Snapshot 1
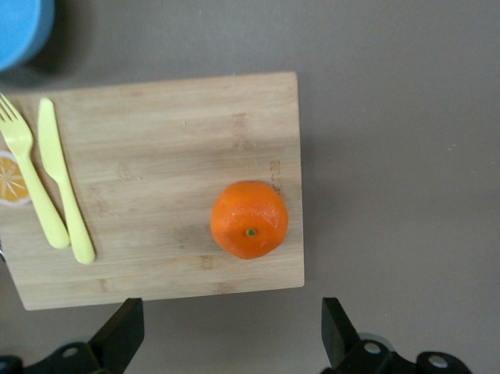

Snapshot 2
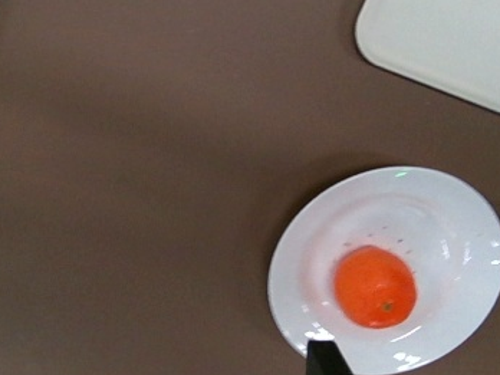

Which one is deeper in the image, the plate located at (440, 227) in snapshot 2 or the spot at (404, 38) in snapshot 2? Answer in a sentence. In terms of distance to the camera, between the spot at (404, 38) in snapshot 2 and the plate located at (440, 227) in snapshot 2 the larger belongs to the plate located at (440, 227) in snapshot 2.
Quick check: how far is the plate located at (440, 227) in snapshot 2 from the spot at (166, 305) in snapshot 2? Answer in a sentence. Measured point to point, the plate located at (440, 227) in snapshot 2 and the spot at (166, 305) in snapshot 2 are 278 mm apart.
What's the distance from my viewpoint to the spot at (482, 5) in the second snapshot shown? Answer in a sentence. The spot at (482, 5) in the second snapshot shown is at a depth of 487 mm.
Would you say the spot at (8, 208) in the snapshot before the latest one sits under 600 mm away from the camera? yes
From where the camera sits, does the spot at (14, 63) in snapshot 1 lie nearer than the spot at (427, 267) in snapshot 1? yes
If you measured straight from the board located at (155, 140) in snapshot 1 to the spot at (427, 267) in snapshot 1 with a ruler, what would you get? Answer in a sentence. Measured in 3D, the distance from the board located at (155, 140) in snapshot 1 to the spot at (427, 267) in snapshot 1 is 349 mm.
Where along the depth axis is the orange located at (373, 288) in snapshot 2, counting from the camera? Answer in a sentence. The camera's distance to the orange located at (373, 288) in snapshot 2 comes out to 536 mm.
